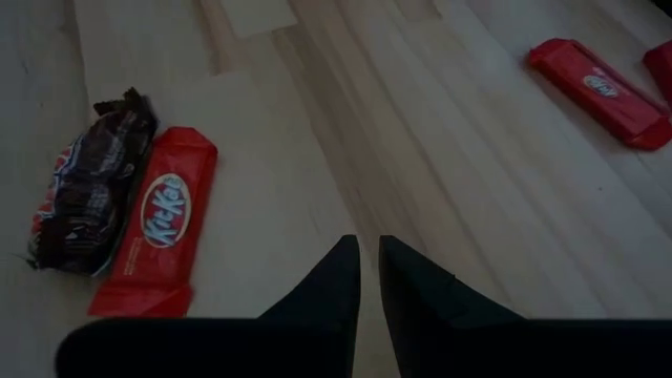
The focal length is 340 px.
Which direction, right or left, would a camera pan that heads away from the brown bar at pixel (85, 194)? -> right
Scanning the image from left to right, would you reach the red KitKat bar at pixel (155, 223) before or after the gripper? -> before
